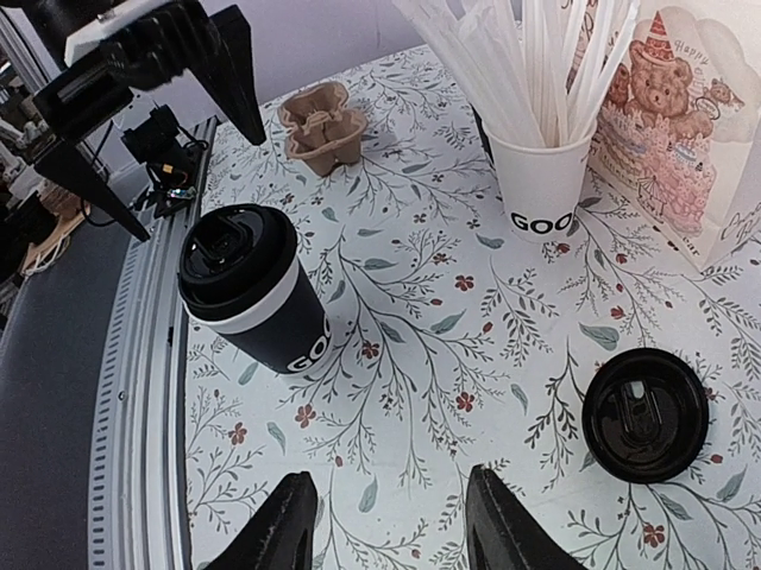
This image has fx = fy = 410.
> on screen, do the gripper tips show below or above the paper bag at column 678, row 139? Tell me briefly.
In the picture, the gripper tips are below the paper bag at column 678, row 139.
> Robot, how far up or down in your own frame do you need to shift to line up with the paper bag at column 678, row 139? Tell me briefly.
85 millimeters up relative to the gripper axis.
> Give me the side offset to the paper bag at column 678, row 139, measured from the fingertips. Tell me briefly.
Looks like 216 millimeters right.
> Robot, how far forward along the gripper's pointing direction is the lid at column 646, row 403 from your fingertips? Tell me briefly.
106 millimeters forward.
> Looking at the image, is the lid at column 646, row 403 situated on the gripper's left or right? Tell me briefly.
Easy: right.
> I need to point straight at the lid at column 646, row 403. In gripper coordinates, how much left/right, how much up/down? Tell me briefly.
Move 177 millimeters right and 82 millimeters down.
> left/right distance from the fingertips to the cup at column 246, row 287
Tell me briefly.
About 82 millimeters left, I think.
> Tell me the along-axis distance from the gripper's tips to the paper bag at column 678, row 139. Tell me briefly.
Roughly 188 millimeters.
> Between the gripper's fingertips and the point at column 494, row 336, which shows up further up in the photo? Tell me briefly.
The point at column 494, row 336 is further up in the photo.
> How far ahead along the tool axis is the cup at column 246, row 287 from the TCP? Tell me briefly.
148 millimeters along the approach axis.
